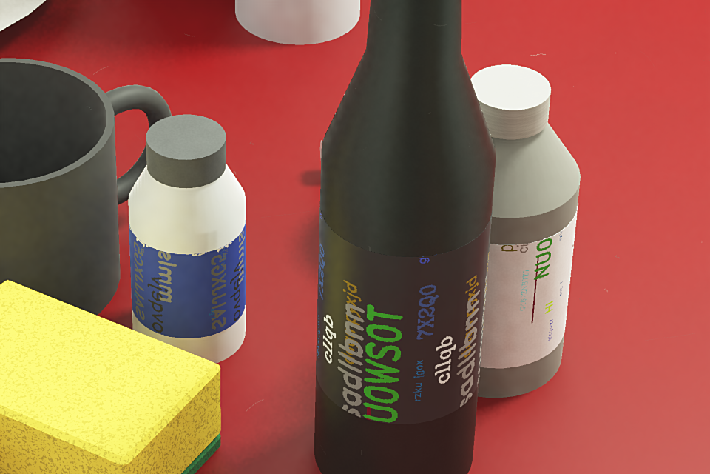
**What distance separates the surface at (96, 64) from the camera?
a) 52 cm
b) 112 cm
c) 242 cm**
b

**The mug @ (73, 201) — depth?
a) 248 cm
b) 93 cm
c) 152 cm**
b

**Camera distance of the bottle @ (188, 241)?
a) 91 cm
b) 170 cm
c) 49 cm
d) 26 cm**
a

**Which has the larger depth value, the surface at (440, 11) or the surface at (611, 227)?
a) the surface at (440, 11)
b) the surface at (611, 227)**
b

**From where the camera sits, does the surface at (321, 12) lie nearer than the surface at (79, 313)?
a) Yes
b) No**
b

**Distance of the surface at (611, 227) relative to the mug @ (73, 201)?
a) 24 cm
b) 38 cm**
a

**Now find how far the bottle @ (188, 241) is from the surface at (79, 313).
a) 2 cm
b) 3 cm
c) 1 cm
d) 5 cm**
d

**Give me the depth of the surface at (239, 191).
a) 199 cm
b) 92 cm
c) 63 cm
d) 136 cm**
b

